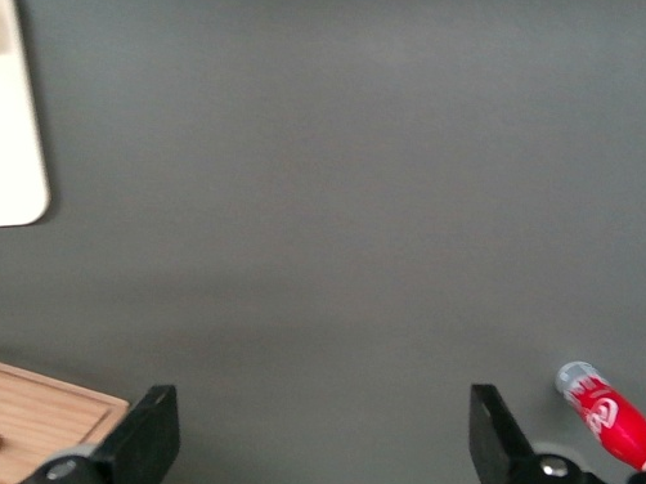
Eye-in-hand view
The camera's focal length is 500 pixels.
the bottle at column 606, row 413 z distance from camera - 0.498 meters.
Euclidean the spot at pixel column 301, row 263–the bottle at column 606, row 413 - 0.360 meters.
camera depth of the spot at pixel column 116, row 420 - 0.584 meters.
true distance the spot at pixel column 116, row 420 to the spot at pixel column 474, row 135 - 0.519 meters.
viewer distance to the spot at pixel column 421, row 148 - 0.546 meters.
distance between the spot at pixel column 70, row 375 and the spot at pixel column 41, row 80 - 0.342 meters.
